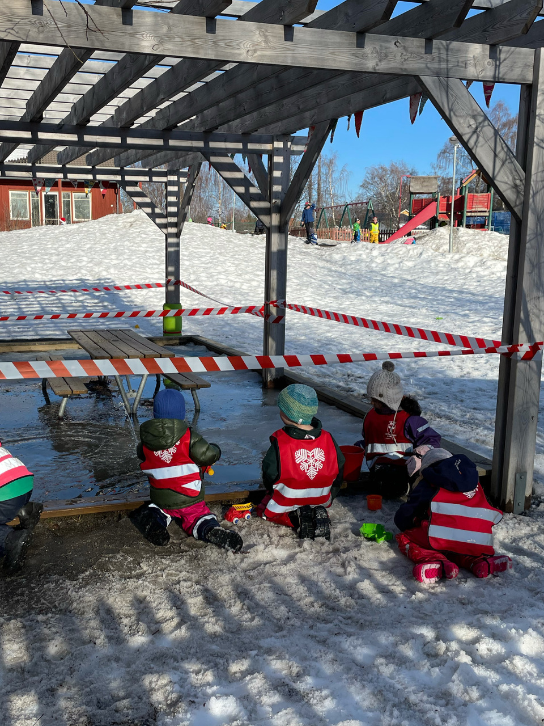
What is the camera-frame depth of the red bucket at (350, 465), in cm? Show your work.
Opposite edges: (350, 445), (353, 481)
True span across the line of sight ~ 26.8 cm
Apparent span = sqrt((353 - 350)**2 + (481 - 445)**2) = 36 px
Focal length ~ 640 px
Distance = focal length * true span / apparent span = 640 * 26.8 / 36 = 476.4 cm
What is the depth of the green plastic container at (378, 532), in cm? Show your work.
Opposite edges: (360, 527), (392, 537)
True span across the line of sight ~ 21.2 cm
Apparent span = sqrt((392 - 360)**2 + (537 - 527)**2) = 34 px
Distance = focal length * true span / apparent span = 640 * 21.2 / 34 = 399.1 cm
